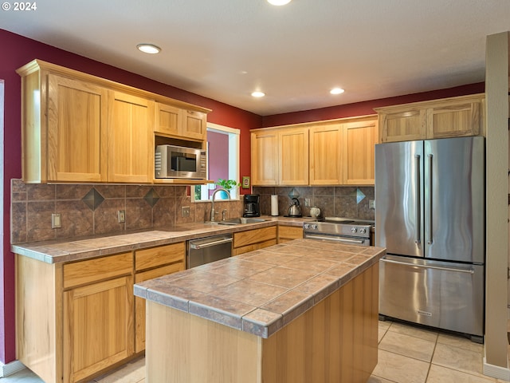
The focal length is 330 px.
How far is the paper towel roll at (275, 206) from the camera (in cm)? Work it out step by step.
Endpoints: (274, 194), (274, 216)
Actual size: about 32.9 cm
Apparent size = 216 - 194 = 22 px
Depth = focal length * actual size / apparent size = 330 * 32.9 / 22 = 493.5 cm
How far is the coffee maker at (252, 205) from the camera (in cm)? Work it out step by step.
Endpoints: (251, 194), (251, 217)
Actual size: about 33.5 cm
Apparent size = 217 - 194 = 23 px
Depth = focal length * actual size / apparent size = 330 * 33.5 / 23 = 480.7 cm
